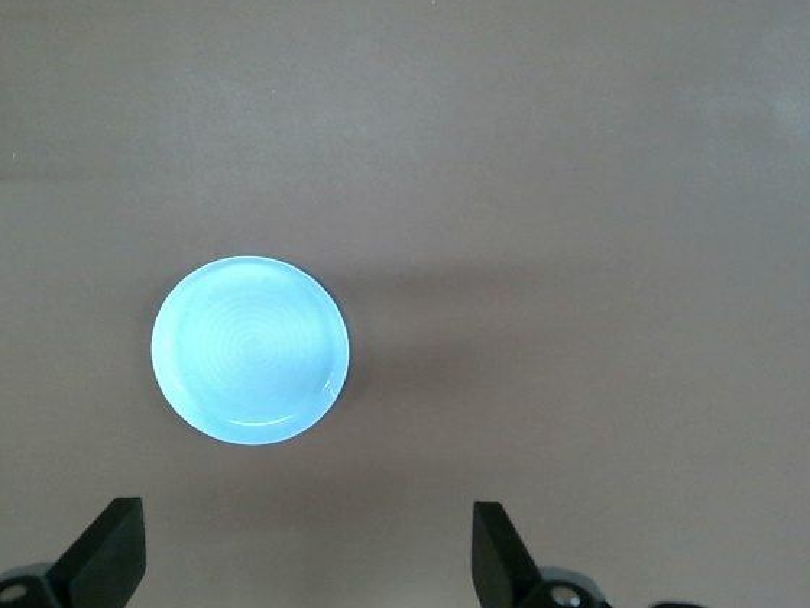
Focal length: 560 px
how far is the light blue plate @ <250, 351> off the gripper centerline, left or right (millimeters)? 82 mm left
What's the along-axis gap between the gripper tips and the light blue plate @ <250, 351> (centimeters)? roughly 38.0 cm
